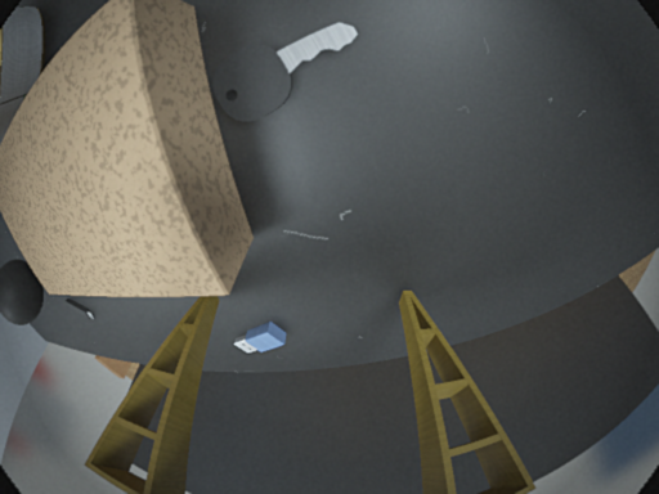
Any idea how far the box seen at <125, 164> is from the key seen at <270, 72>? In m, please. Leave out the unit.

0.047

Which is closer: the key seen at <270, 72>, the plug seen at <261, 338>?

key

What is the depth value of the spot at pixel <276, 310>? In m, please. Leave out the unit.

0.124

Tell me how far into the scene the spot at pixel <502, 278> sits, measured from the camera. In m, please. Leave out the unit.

0.110

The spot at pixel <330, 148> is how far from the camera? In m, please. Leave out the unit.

0.076

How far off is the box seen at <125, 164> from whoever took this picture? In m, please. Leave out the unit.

0.044

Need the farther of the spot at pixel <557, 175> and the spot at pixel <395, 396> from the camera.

spot at pixel <395, 396>

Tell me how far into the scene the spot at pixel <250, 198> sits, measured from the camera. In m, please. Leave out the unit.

0.086

